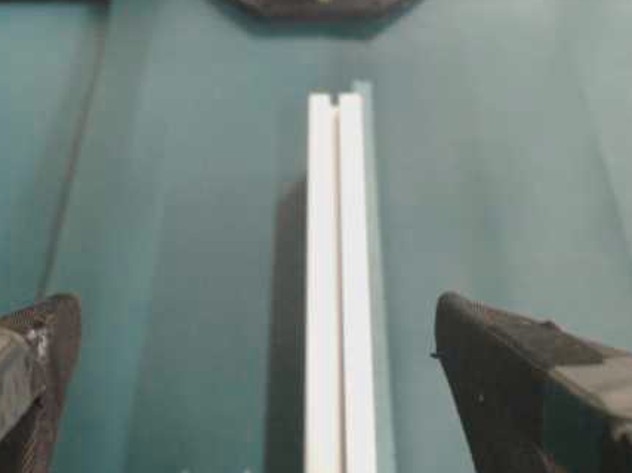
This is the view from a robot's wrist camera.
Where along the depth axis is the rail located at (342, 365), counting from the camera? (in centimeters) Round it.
42 centimeters
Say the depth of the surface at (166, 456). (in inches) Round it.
16 inches
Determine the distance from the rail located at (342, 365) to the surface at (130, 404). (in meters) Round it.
0.10 meters
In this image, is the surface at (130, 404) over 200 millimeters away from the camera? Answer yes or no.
yes
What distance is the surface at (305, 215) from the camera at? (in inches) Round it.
19 inches
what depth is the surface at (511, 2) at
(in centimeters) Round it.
59 centimeters
